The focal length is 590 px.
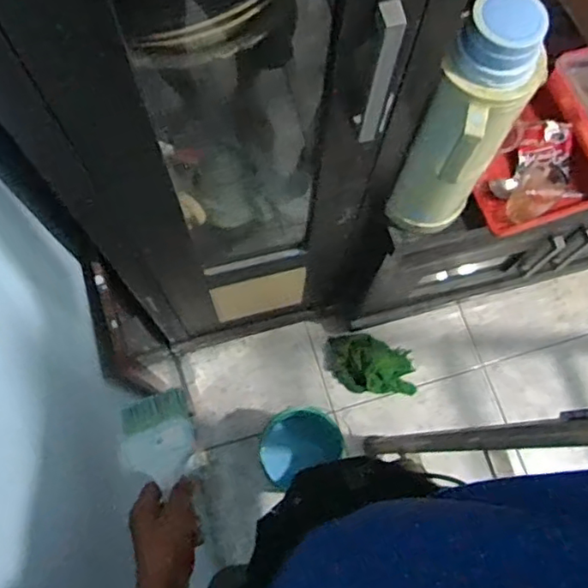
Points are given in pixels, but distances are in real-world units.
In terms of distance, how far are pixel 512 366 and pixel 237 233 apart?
0.887m

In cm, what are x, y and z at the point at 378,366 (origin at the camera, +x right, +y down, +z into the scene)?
(21.3, 18.3, 148.4)

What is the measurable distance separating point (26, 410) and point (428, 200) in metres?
0.610

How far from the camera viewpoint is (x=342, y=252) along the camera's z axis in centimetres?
102.5

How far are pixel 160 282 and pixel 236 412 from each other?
58.1 cm

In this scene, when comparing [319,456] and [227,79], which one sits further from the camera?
[319,456]

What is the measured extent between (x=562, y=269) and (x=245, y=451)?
2.871 feet

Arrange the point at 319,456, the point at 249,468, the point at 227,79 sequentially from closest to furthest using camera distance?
the point at 227,79
the point at 319,456
the point at 249,468

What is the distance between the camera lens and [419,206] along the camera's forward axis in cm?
89.5

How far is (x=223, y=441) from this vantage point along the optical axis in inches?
57.58

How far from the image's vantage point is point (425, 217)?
90.9 centimetres

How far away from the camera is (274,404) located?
147.0 cm

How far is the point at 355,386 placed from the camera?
1469 millimetres

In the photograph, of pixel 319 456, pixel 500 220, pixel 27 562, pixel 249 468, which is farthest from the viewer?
pixel 249 468

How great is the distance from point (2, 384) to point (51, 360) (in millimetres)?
143

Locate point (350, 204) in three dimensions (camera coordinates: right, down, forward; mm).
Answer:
(89, -142, 930)

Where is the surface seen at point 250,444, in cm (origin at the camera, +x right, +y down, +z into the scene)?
(-10.8, 37.5, 146.6)

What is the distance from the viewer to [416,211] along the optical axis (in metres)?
0.907

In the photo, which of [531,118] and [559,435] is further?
[531,118]

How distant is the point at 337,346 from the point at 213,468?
1.412ft

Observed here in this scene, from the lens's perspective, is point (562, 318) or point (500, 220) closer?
point (500, 220)

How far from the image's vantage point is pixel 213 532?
140.5cm

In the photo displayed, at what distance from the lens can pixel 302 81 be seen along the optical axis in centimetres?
78.3
